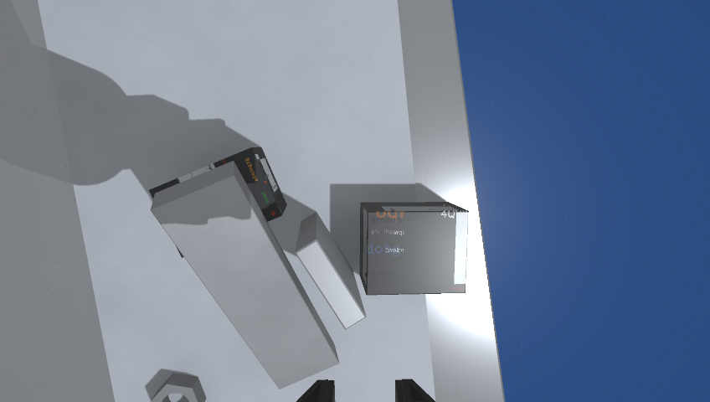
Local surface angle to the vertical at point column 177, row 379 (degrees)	0
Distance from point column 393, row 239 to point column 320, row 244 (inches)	2.8
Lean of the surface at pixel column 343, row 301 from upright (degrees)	90
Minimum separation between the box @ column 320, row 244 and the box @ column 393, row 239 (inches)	0.2
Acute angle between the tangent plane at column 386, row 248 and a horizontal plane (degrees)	0
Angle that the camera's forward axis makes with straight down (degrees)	8
